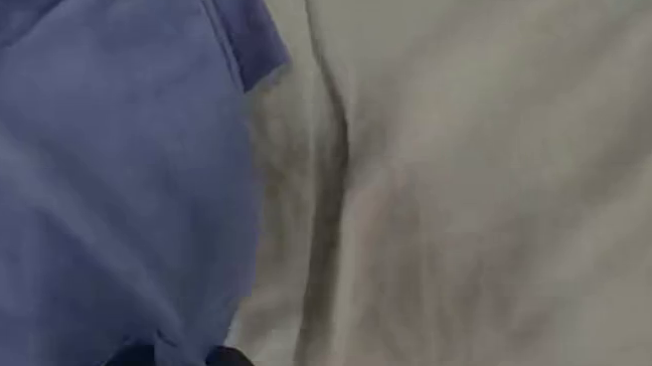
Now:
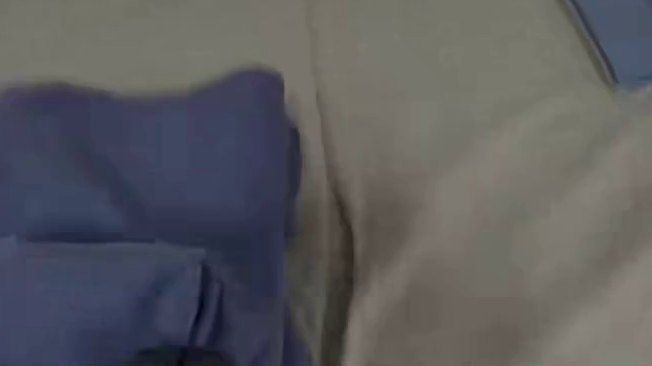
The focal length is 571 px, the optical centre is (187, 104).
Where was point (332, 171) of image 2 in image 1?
[319, 46]
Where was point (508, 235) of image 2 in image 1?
[516, 123]
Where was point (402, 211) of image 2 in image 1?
[398, 94]
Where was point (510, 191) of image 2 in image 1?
[515, 77]
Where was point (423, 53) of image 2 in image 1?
out of view
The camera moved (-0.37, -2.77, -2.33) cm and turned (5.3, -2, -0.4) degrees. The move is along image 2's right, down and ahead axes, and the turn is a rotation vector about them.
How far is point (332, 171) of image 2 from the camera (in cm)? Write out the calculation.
Match in image 1: (319, 46)
Lens distortion: small
Corrected for the turn = (319, 46) rotated by (-5.3, 2, 0.4) degrees = (340, 100)
Disparity in y = 100 - 171 = -71 px
Pixels from centre = 100 - 104 = -4 px
Depth = (focal length * move down - pixels from centre * move ahead) / disparity = (571 * (-2.77) - (-4) * (-2.33)) / (-71) = (-1581.67 - 9.32) / (-71) = -1590.99 / (-71) = 22.4 cm
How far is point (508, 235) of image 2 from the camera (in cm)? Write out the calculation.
Match in image 1: (516, 123)
Lens distortion: too large to triangulate
Depth by eye ≈ 20.0 cm
